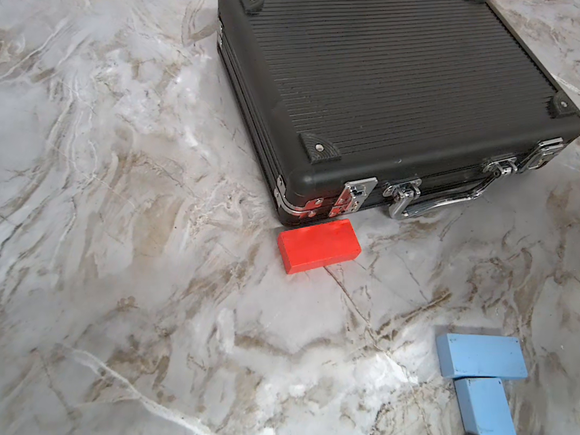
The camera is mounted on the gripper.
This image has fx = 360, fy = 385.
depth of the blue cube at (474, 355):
26 cm.
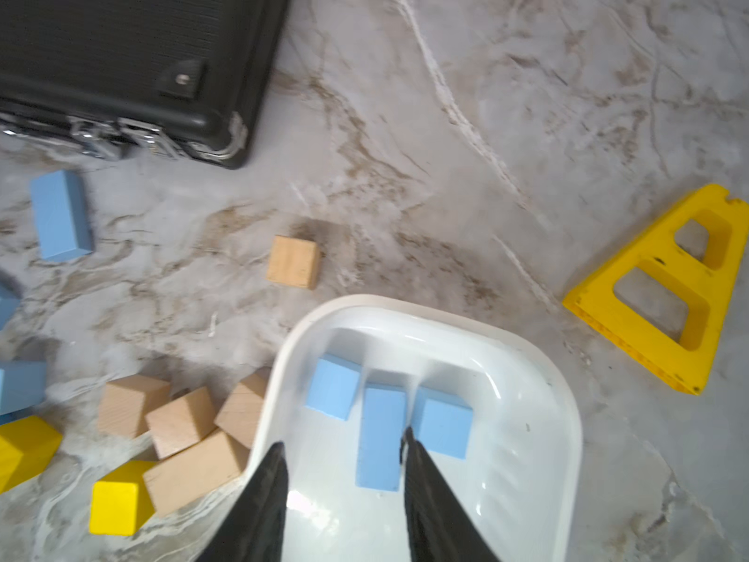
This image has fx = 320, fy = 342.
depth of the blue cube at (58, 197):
24 cm.
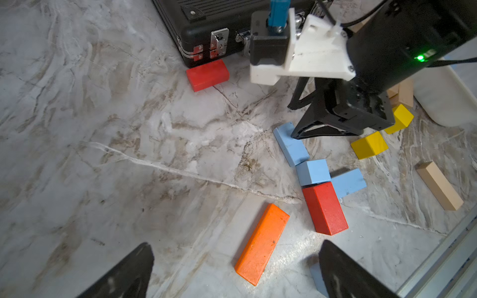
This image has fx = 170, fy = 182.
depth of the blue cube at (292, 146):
25 cm.
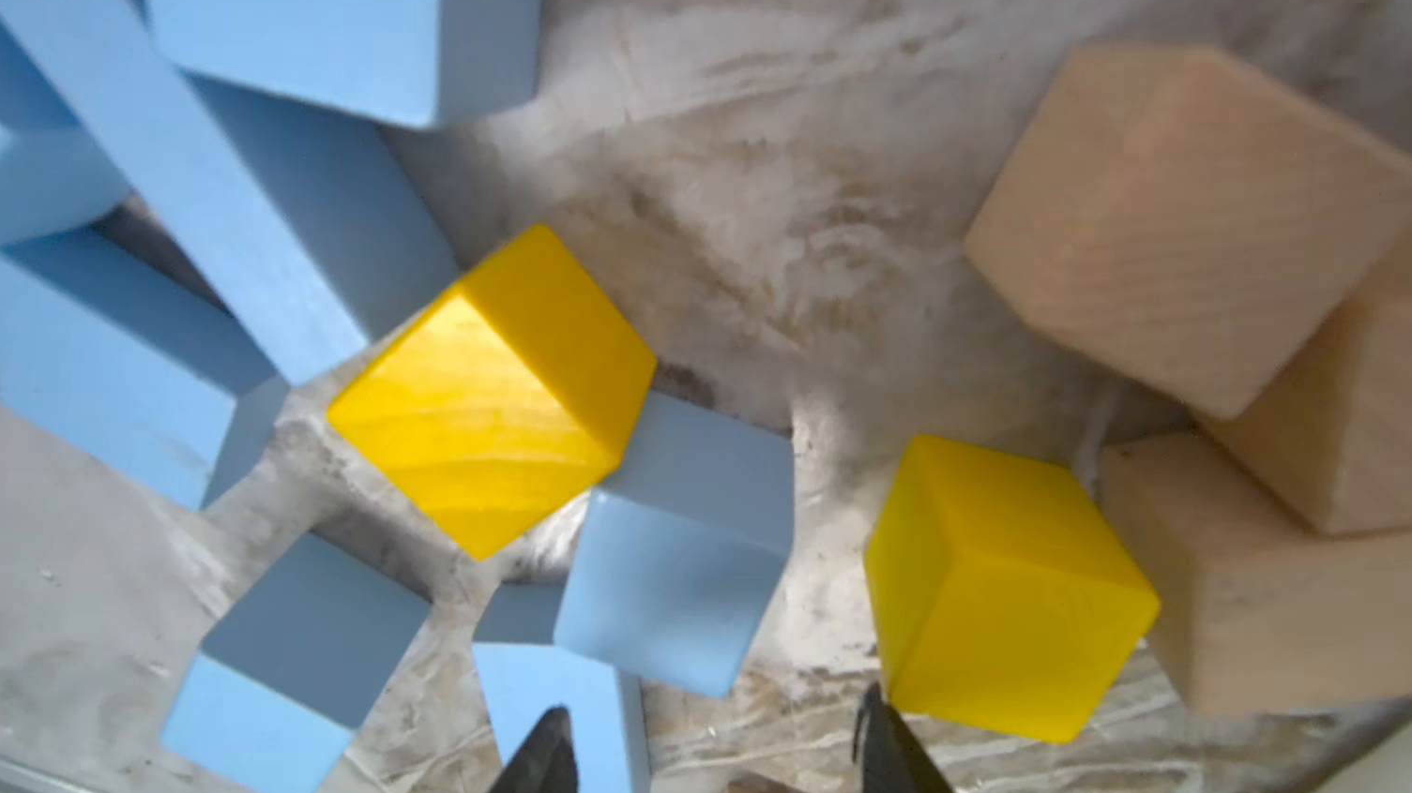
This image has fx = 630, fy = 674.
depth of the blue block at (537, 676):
12 cm.
